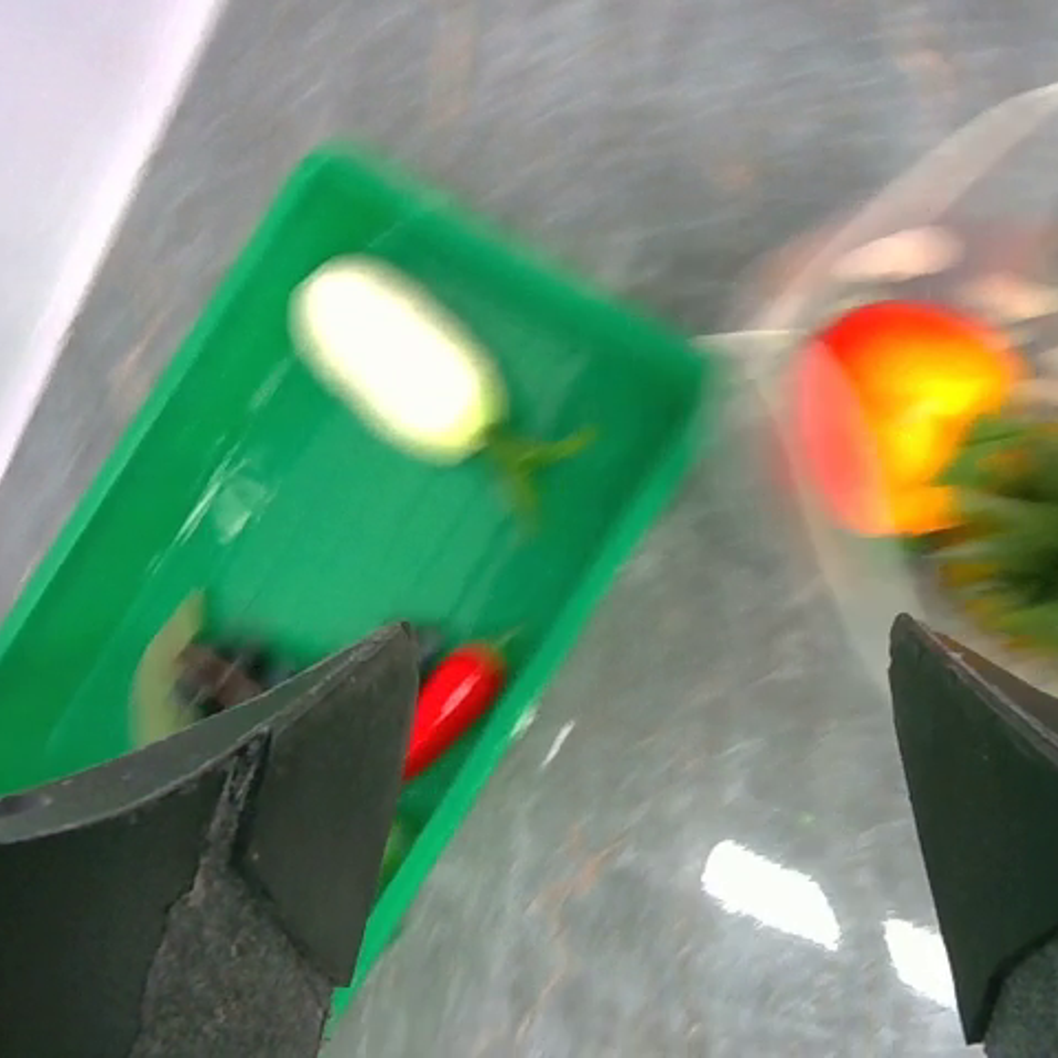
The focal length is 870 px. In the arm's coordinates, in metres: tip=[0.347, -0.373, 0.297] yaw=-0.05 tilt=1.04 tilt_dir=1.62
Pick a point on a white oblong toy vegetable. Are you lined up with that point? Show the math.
White oblong toy vegetable: at (371, 331)
Going straight down, the gripper lands at: (753, 655)
Offset right in the picture ≈ -0.178 m
Offset up in the picture ≈ 0.156 m
Picture right, in the arm's axes = (cos(yaw), sin(yaw)) = (cos(-0.05), sin(-0.05)) = (0.999, -0.050)
Picture up, in the arm's axes = (-sin(yaw), cos(yaw)) = (0.050, 0.999)
Move = offset right · picture right + offset up · picture up = -0.178 · (0.999, -0.050) + 0.156 · (0.050, 0.999) = (-0.170, 0.165) m
New position = tip + move = (0.347, -0.373) + (-0.170, 0.165) = (0.177, -0.208) m
Length of the move = √((-0.170)² + 0.165²) = 0.237 m
Lined up (within 0.02 m)? 0.237 ≥ 0.02, so no
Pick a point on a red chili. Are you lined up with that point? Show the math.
Red chili: at (459, 693)
Going straight down, the gripper lands at: (753, 655)
Offset right in the picture ≈ -0.138 m
Offset up in the picture ≈ -0.017 m
Picture right, in the arm's axes = (cos(yaw), sin(yaw)) = (cos(-0.05), sin(-0.05)) = (0.999, -0.050)
Picture up, in the arm's axes = (-sin(yaw), cos(yaw)) = (0.050, 0.999)
Move = offset right · picture right + offset up · picture up = -0.138 · (0.999, -0.050) + (-0.017) · (0.050, 0.999) = (-0.139, -0.010) m
New position = tip + move = (0.347, -0.373) + (-0.139, -0.010) = (0.208, -0.383) m
Length of the move = √((-0.139)² + (-0.010)²) = 0.139 m
Lined up (within 0.02 m)? 0.139 ≥ 0.02, so no
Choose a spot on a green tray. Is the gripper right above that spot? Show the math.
Green tray: at (243, 490)
Going straight down, the gripper lands at: (753, 655)
Offset right in the picture ≈ -0.276 m
Offset up in the picture ≈ 0.091 m
Picture right, in the arm's axes = (cos(yaw), sin(yaw)) = (cos(-0.05), sin(-0.05)) = (0.999, -0.050)
Picture up, in the arm's axes = (-sin(yaw), cos(yaw)) = (0.050, 0.999)
Move = offset right · picture right + offset up · picture up = -0.276 · (0.999, -0.050) + 0.091 · (0.050, 0.999) = (-0.271, 0.105) m
New position = tip + move = (0.347, -0.373) + (-0.271, 0.105) = (0.076, -0.268) m
Length of the move = √((-0.271)² + 0.105²) = 0.291 m
Lined up (within 0.02 m)? 0.291 ≥ 0.02, so no
